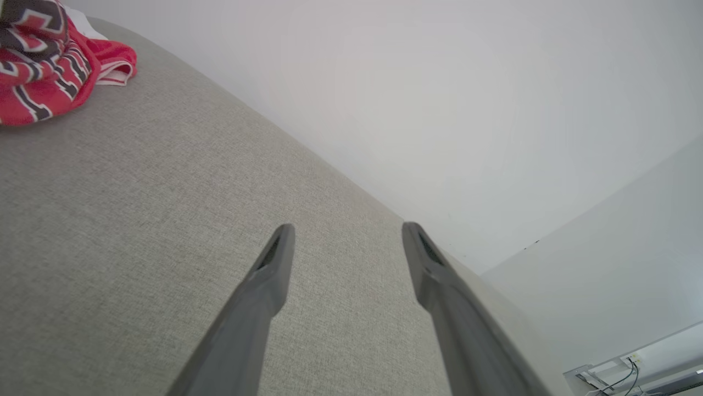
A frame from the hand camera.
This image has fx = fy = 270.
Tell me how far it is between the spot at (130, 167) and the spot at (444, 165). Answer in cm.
approximately 56.6 cm
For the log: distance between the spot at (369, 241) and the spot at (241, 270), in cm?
approximately 16.6 cm
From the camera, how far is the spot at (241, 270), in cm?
approximately 20.7 cm
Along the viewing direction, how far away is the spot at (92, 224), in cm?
approximately 16.6 cm
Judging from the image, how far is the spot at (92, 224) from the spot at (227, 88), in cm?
approximately 41.9 cm
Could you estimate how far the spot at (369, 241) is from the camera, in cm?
approximately 33.4 cm
